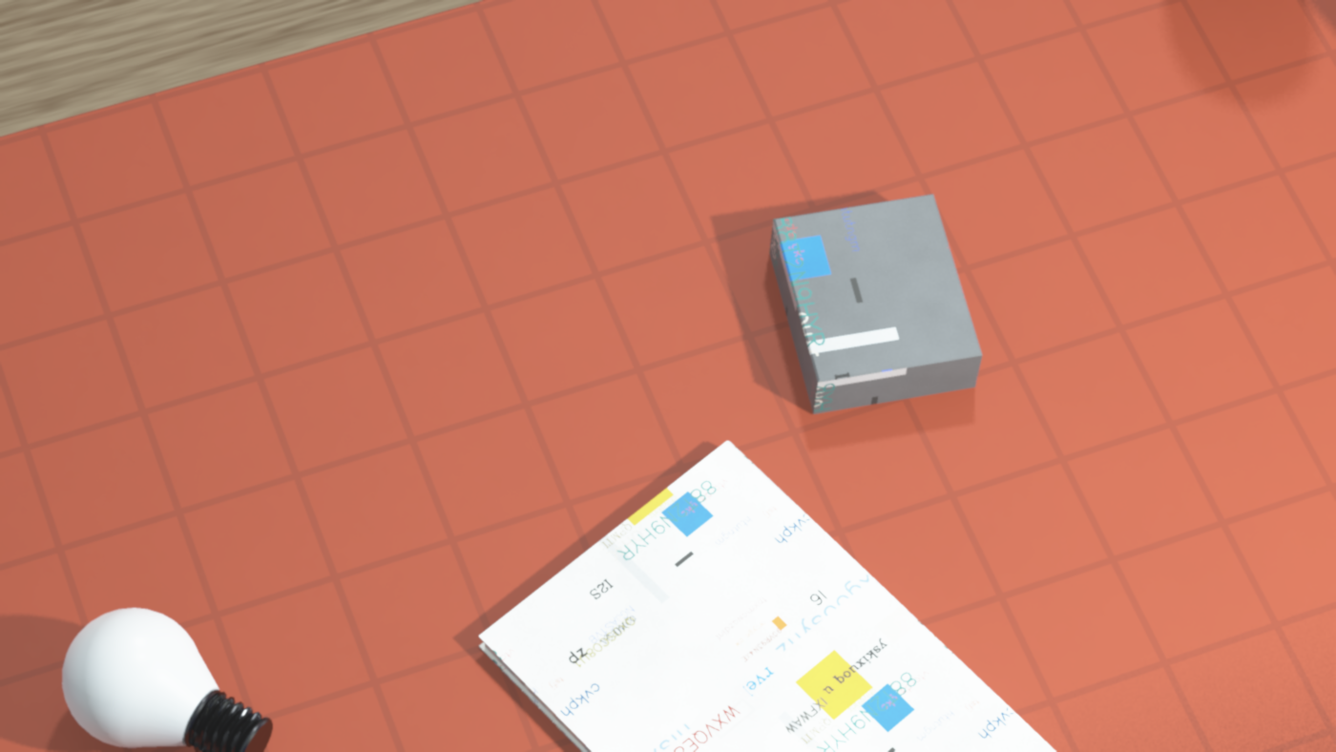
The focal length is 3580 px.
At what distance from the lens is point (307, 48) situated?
2.778 m

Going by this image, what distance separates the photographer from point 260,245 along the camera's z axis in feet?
5.103

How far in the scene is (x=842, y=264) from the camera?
1529mm

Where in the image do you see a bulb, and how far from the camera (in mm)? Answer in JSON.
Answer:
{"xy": [153, 688], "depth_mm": 1391}

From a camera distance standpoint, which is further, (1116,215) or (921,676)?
(1116,215)

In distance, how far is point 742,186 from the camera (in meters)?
1.582

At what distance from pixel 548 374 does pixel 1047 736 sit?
0.865 ft

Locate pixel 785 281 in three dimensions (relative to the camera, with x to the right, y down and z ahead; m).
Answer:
(0.051, -0.041, 1.534)

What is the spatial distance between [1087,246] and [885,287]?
106 mm

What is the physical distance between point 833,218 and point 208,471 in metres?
0.288

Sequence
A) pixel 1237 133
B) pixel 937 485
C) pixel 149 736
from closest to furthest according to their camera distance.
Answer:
pixel 149 736 < pixel 937 485 < pixel 1237 133

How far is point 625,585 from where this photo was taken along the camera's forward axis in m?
1.465

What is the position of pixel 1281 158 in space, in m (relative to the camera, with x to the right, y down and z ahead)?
(0.274, -0.097, 1.601)

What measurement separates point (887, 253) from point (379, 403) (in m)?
0.226

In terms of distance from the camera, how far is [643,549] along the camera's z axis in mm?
1474

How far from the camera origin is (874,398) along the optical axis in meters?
1.521

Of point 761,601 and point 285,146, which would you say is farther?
point 285,146

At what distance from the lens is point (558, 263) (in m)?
1.557
